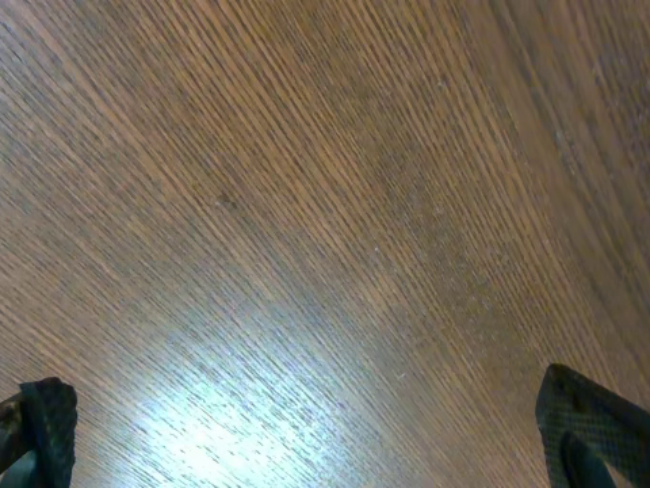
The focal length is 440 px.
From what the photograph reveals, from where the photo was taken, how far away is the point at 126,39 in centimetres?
11.7

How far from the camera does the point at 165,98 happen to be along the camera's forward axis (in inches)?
4.89

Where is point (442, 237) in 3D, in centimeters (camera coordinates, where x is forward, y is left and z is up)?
(15.8, -4.1, 0.2)

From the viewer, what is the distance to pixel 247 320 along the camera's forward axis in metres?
0.156

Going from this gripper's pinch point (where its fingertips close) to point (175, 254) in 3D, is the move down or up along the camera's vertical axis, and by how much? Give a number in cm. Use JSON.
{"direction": "up", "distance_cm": 3.1}

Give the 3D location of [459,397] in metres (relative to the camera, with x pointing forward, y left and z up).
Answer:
(0.188, -0.056, -0.064)

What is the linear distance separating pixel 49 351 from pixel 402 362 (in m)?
0.131

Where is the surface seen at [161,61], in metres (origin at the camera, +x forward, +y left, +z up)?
(0.120, 0.046, 0.051)

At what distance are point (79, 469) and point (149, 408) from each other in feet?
0.140

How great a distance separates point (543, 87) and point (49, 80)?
14.8 centimetres

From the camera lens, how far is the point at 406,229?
0.505 feet

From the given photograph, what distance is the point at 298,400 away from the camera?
17.3 cm

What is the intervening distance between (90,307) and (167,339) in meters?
0.028

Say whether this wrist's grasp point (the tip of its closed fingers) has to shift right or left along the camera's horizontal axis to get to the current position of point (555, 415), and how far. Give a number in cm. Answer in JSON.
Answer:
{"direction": "right", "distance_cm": 5.1}

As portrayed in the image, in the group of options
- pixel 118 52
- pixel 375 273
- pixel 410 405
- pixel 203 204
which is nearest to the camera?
pixel 118 52

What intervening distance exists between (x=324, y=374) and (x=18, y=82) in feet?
0.457

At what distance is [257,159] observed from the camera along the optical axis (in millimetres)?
136

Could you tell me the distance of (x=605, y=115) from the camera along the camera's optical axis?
151mm

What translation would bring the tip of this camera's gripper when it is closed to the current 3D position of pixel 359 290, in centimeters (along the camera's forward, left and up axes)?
(6.5, -2.0, 1.7)

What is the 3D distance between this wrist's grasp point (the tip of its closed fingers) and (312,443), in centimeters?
10.2

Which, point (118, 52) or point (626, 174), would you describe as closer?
point (118, 52)

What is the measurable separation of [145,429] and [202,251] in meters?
0.079

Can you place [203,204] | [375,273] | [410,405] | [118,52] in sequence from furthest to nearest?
[410,405] > [375,273] > [203,204] > [118,52]

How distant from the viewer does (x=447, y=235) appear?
15.8 centimetres

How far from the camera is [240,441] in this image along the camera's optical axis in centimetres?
17.6

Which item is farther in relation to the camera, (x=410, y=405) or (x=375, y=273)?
(x=410, y=405)
